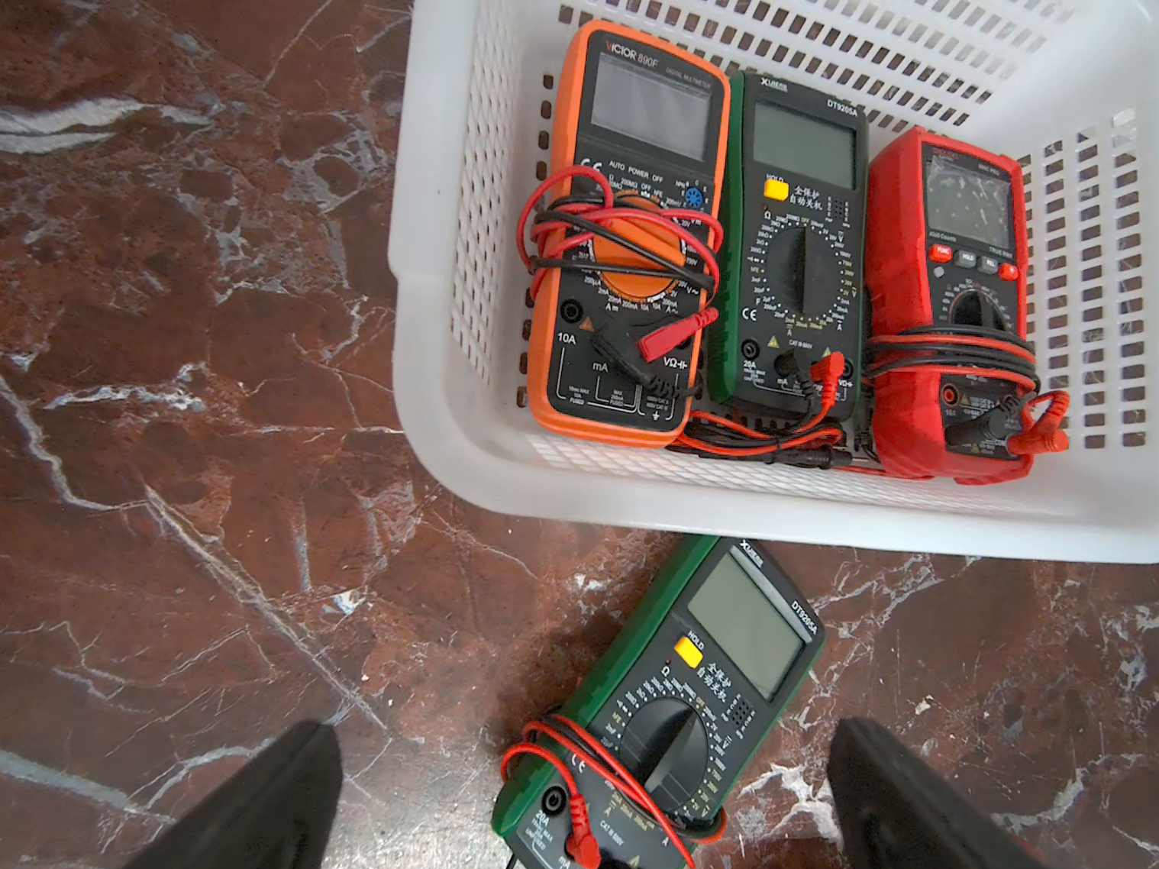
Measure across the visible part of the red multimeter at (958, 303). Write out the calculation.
Actual size ≈ 17.4 cm
Edge pixels: (943, 136), (976, 483)
Apparent size = √((976 − 943)² + (483 − 136)²) = 349 px
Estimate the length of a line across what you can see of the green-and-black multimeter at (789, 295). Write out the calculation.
Actual size ≈ 17.0 cm
Edge pixels: (778, 417), (809, 89)
Apparent size = √((809 − 778)² + (417 − 89)²) = 329 px
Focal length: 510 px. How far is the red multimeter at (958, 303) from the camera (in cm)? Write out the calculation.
Distance = focal length × actual size ÷ apparent size = 510 × 17.4 ÷ 349 = 25.4 cm
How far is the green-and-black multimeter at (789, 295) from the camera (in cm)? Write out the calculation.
Distance = focal length × actual size ÷ apparent size = 510 × 17.0 ÷ 329 = 26.4 cm
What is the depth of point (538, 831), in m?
0.204
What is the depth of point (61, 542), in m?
0.205
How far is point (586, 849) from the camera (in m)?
0.198
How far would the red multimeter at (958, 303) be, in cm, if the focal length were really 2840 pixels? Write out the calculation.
Distance = focal length × actual size ÷ apparent size = 2840 × 17.4 ÷ 349 = 141.6 cm
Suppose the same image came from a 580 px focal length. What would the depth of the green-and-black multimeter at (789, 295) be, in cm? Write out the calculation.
Distance = focal length × actual size ÷ apparent size = 580 × 17.0 ÷ 329 = 30.0 cm
